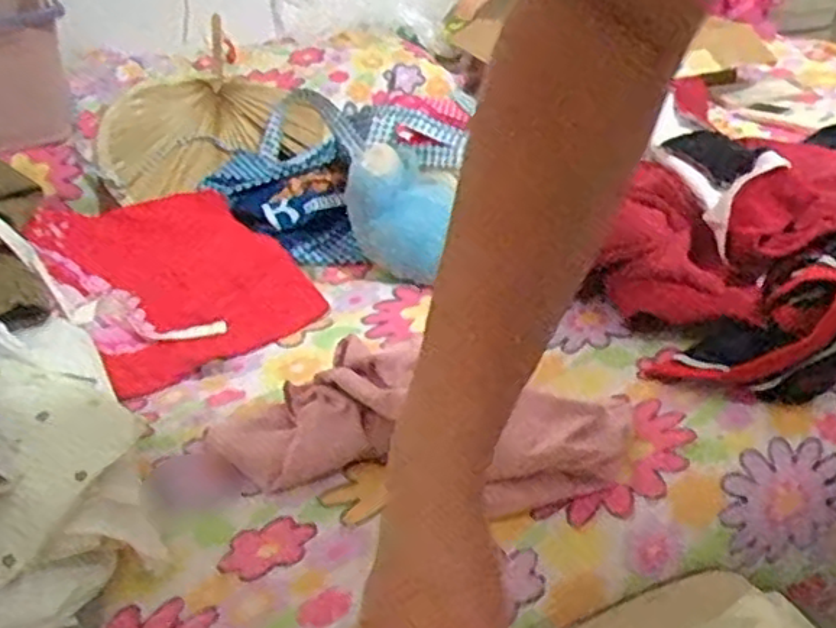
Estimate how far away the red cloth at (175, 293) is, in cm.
88.6
